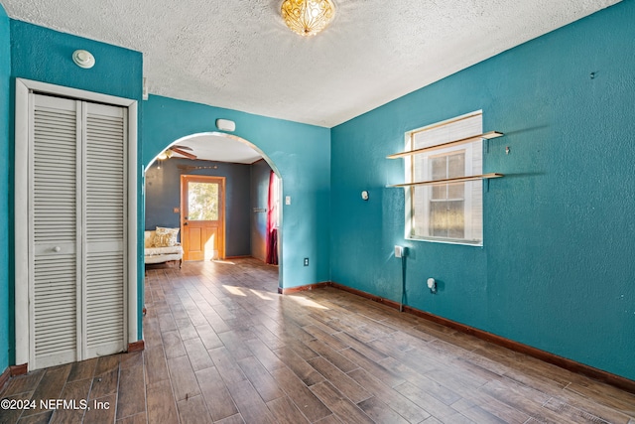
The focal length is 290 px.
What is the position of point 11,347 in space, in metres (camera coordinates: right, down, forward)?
(-2.18, 0.96, 2.09)

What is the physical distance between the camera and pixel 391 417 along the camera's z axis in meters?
1.66

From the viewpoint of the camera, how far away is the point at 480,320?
2.72m

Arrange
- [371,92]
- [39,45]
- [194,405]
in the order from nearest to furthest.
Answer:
1. [194,405]
2. [39,45]
3. [371,92]

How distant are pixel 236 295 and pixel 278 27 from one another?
3357mm

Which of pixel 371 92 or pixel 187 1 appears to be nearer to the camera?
pixel 187 1

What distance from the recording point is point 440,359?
2.32 m

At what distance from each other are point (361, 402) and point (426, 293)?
5.70 ft

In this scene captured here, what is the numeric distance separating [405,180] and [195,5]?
8.63 feet

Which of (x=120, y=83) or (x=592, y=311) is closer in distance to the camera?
(x=592, y=311)

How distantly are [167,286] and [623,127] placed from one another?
5.59m

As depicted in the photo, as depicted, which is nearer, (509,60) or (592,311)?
(592,311)

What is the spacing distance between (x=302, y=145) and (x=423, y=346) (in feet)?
10.3

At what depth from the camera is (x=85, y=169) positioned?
2.35 meters

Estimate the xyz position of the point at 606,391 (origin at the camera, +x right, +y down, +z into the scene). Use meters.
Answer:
(1.87, 1.16, 1.90)

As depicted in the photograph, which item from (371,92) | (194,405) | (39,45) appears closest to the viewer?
(194,405)

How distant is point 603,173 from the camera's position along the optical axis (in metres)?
2.04

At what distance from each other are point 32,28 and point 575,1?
3.86 m

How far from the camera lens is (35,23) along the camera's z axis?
218cm

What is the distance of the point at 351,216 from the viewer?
434 centimetres

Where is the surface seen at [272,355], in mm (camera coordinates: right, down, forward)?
(-368, 1172, 2389)

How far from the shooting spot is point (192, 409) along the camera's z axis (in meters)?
1.72

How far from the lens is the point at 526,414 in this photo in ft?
5.52
